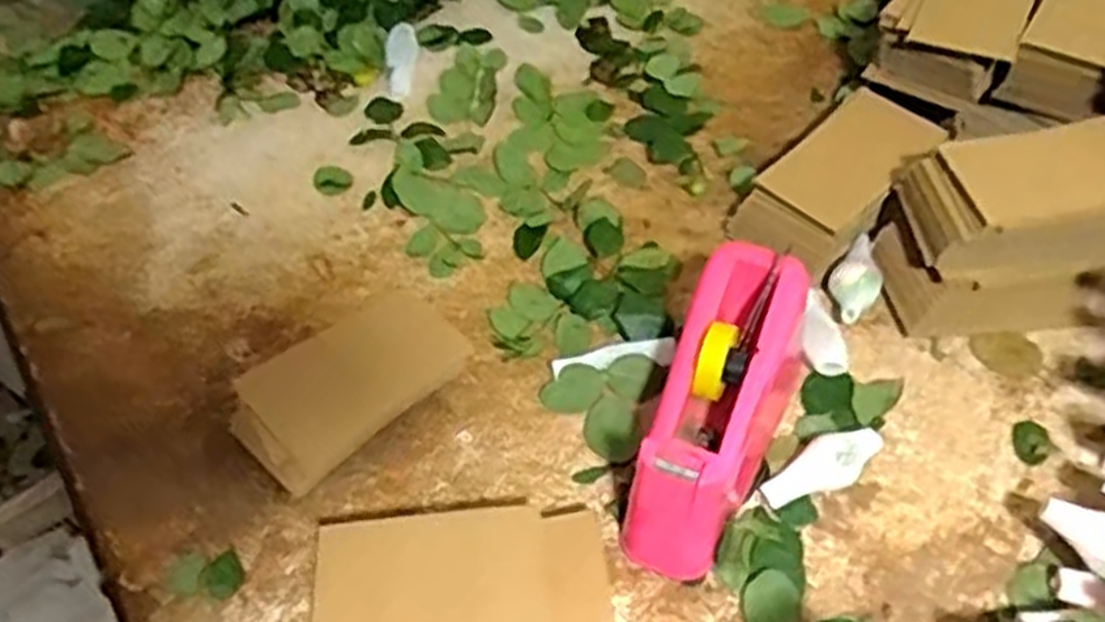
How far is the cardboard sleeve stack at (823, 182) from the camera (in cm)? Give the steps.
Endpoints: (893, 102), (768, 247)
Physical span ≈ 15.0 cm
Span in pixels = sqrt((893 - 768)^2 + (247 - 102)^2) = 191 px
Focal length ≈ 980 px
Distance = focal length * physical span / span in pixels = 980 * 15.0 / 191 = 77.0 cm
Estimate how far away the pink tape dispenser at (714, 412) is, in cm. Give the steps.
Endpoints: (777, 252), (664, 578)
Physical span ≈ 22.2 cm
Span in pixels = sqrt((777 - 664)^2 + (578 - 252)^2) = 345 px
Distance = focal length * physical span / span in pixels = 980 * 22.2 / 345 = 63.1 cm
